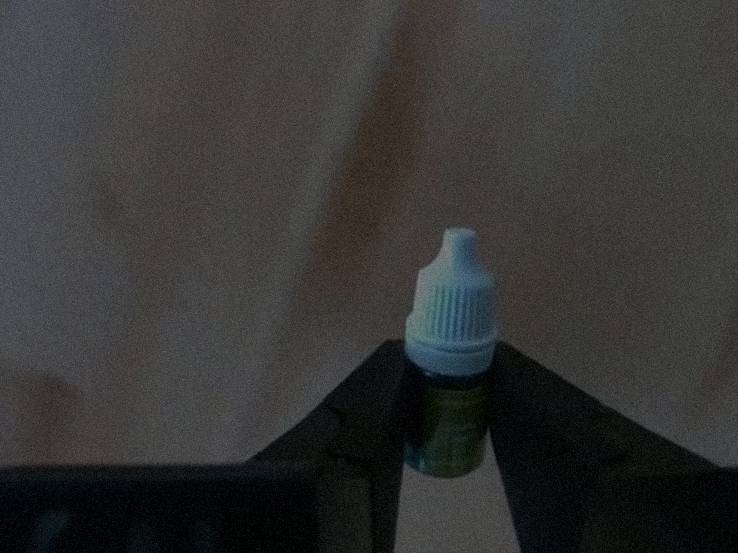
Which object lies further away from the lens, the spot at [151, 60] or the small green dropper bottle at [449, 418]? spot at [151, 60]
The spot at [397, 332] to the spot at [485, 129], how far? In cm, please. 5.4
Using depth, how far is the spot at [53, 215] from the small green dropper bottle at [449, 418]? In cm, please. 11.0
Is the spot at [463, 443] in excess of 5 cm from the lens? yes
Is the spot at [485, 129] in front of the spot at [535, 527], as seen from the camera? no
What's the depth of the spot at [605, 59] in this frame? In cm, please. 10.8
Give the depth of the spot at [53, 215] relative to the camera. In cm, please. 13.0
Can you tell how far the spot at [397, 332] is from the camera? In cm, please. 12.6
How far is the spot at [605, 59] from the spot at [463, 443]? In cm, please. 9.0
